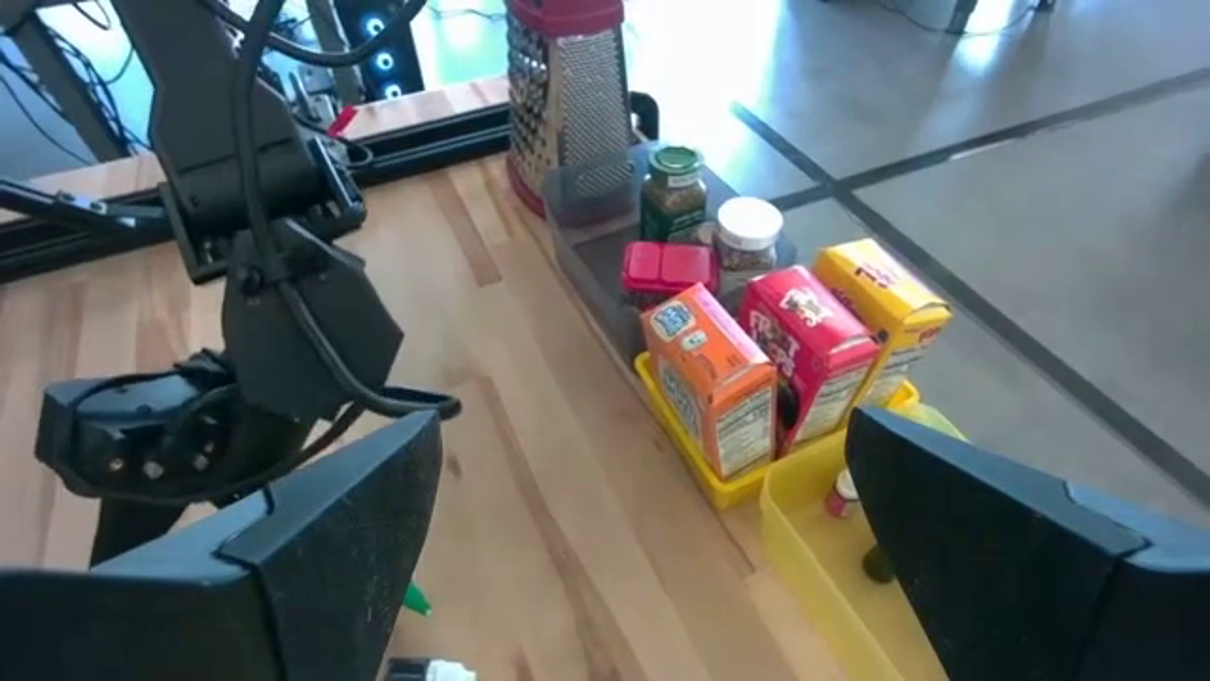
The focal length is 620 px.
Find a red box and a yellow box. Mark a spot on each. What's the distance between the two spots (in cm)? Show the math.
Red box: at (821, 349), depth ≈ 32.8 cm
Yellow box: at (904, 314), depth ≈ 33.6 cm
Difference in the image plane ≈ 5.2 cm
Depth difference = 33.6 − 32.8 = 0.8 cm
Distance = √(difference in the image plane² + depth difference²) = √(5.2² + 0.8²) = 5.3 cm
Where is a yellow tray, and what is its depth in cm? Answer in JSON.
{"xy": [728, 492], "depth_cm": 35.9}
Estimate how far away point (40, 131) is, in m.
1.602
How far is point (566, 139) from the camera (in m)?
0.540
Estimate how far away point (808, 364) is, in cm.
33.7
